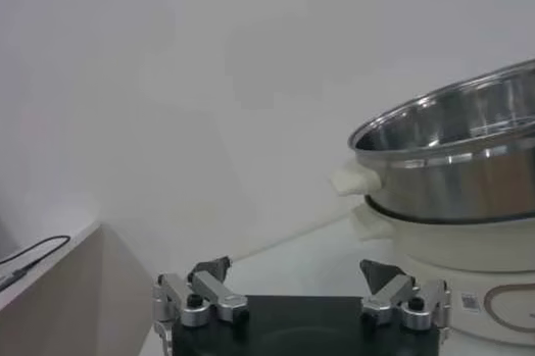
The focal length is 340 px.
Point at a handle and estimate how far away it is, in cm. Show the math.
Pixel: (355, 180)
Edges: (339, 194), (370, 169)
Apparent span = √((370 − 339)² + (194 − 169)²) = 40 px
True span ≈ 4.4 cm
Depth = focal length × true span ÷ apparent span = 340 × 4.4 ÷ 40 = 37.4 cm
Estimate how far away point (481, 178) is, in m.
0.28
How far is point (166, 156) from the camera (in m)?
0.69
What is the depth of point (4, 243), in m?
0.72
